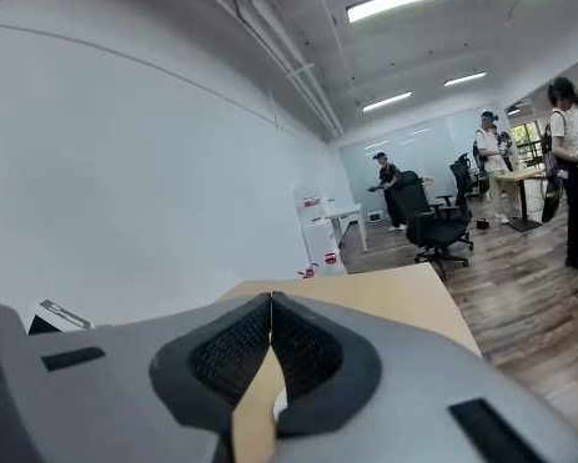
Query: i need the depth for the point at <323, 186>
Give it in feet. Number only.
Result: 11.0
Query: Would the point at <313, 187> be farther from the viewpoint than the point at <321, 160>?
Result: no
Query: Which is nearer to the camera, would you say: the point at <335, 135> or the point at <222, 111>?
Result: point at <222, 111>
